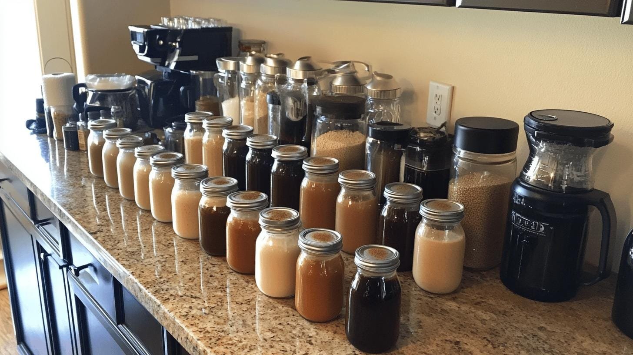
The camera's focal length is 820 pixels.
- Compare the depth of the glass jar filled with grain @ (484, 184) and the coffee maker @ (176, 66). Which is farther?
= coffee maker
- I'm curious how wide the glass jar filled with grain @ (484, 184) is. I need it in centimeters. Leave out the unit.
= 10.3
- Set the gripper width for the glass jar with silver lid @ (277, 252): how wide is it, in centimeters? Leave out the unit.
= 6.9
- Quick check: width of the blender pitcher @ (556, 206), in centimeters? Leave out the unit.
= 16.4
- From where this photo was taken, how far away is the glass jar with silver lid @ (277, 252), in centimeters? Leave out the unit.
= 127.6
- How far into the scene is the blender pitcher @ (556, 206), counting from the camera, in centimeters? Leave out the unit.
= 124.9
